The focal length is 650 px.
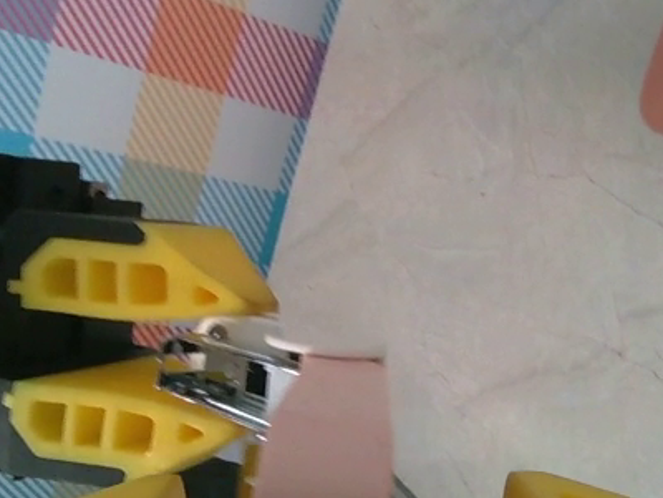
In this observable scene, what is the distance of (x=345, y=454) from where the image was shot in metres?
0.093

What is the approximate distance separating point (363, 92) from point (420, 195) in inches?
5.75

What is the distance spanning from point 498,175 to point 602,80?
0.287 feet

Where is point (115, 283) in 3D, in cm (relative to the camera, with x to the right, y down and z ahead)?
(-5.7, 0.9, 17.2)

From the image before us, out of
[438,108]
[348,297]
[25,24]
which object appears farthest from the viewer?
[25,24]

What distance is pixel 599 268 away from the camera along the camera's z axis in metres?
0.346

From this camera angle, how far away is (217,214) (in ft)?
2.382

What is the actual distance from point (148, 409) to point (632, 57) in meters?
0.314

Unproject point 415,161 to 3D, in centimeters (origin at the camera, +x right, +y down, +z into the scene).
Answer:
(6.5, -6.7, 50.7)

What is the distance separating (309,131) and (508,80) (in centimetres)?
27.9

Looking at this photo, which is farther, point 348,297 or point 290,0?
point 290,0

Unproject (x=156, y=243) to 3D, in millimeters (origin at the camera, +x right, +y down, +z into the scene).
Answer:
(-44, -1, 164)

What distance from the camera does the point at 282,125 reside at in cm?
73.6

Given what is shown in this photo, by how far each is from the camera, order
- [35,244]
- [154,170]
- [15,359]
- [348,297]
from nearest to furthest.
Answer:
[35,244] < [15,359] < [348,297] < [154,170]

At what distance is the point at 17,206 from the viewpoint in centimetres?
19.8

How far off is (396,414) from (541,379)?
136 millimetres

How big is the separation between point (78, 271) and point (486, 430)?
0.295 m

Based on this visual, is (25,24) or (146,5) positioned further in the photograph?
(146,5)

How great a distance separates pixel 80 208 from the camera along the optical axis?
0.703 ft

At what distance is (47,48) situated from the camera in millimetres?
609

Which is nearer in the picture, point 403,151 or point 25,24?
point 403,151

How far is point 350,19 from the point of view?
2.096 ft

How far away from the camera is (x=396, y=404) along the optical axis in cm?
47.5
